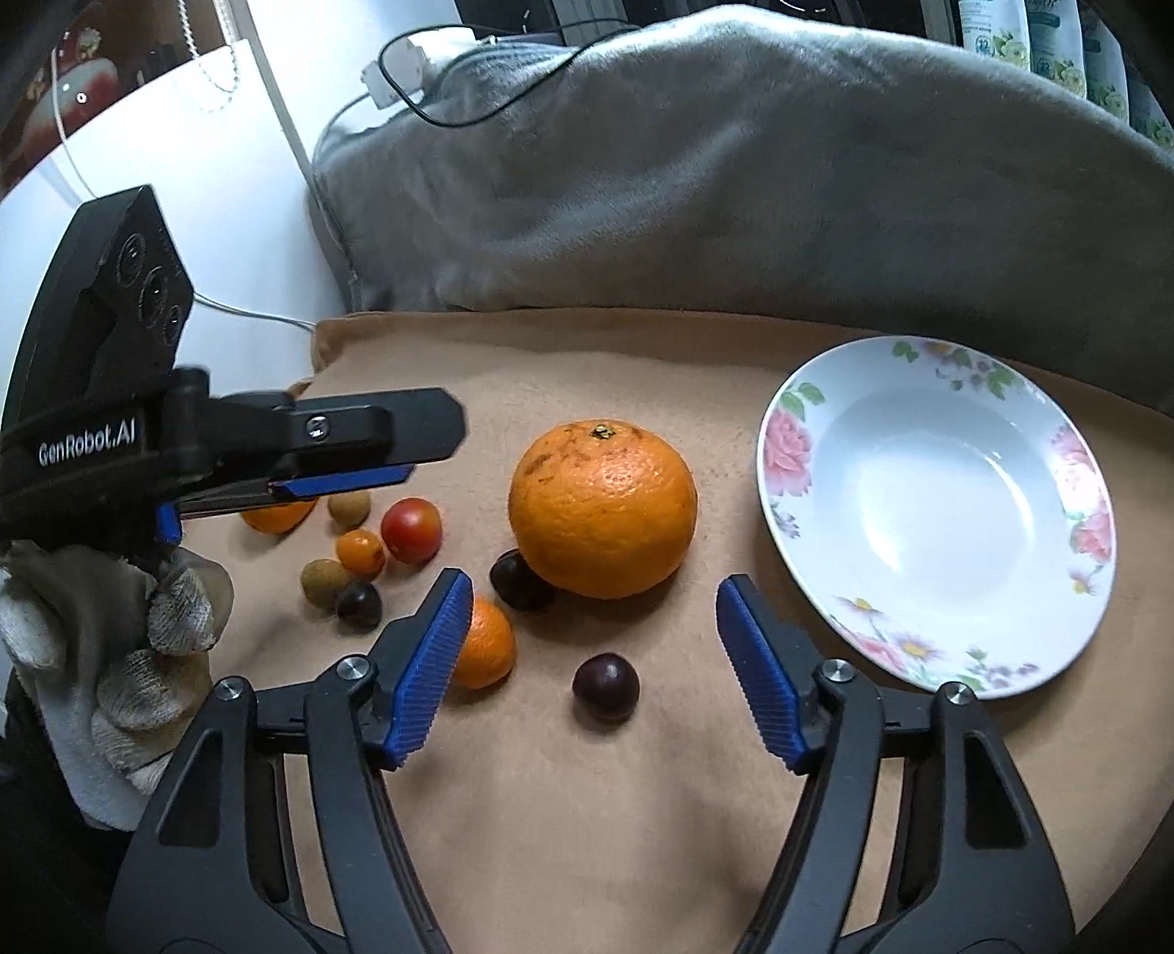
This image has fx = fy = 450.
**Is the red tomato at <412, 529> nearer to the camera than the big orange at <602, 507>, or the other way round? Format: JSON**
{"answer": "big orange"}

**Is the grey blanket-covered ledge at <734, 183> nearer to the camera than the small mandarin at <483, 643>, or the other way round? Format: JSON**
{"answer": "small mandarin"}

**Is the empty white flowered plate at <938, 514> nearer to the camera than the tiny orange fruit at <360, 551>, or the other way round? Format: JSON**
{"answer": "empty white flowered plate"}

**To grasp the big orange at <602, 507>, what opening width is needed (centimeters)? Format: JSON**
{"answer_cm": 6.7}

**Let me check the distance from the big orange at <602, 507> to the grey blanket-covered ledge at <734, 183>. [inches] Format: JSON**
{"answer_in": 6.7}

